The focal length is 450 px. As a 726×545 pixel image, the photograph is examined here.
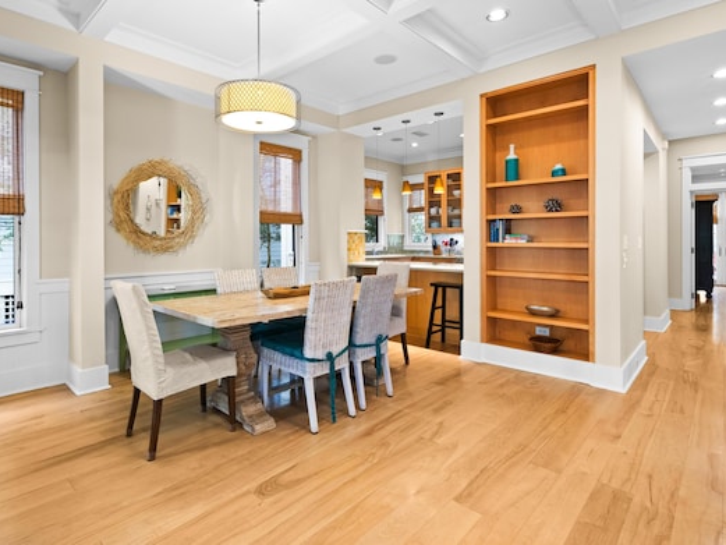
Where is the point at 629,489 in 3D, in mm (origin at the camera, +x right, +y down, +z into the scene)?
(1276, 1049, 2265)

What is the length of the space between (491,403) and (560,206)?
6.19 feet

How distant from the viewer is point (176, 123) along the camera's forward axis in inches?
172

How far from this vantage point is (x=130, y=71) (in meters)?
3.64

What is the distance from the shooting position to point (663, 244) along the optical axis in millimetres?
6302

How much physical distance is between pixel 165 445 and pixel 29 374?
1.77m

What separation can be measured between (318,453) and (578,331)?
283cm

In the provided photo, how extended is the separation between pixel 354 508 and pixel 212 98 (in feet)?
12.8

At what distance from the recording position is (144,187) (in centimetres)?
411

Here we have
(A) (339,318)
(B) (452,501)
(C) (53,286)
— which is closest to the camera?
(B) (452,501)

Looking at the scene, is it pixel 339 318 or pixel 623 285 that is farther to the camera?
pixel 623 285

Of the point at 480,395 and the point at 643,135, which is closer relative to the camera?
the point at 480,395

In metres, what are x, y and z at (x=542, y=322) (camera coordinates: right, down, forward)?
(1.56, 0.44, 4.06)

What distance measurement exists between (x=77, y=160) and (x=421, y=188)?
6.55 meters

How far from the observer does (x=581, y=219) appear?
4.08 metres

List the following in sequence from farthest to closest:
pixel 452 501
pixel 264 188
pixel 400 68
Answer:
pixel 264 188 → pixel 400 68 → pixel 452 501

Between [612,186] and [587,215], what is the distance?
0.92ft

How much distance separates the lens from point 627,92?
3.90 metres

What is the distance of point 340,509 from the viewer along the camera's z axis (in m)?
2.02

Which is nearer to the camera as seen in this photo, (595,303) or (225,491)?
(225,491)

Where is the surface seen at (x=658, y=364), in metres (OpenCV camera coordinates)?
(2.80, 0.88, 4.50)

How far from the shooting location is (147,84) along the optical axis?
12.8 feet

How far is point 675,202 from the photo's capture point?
23.7 feet
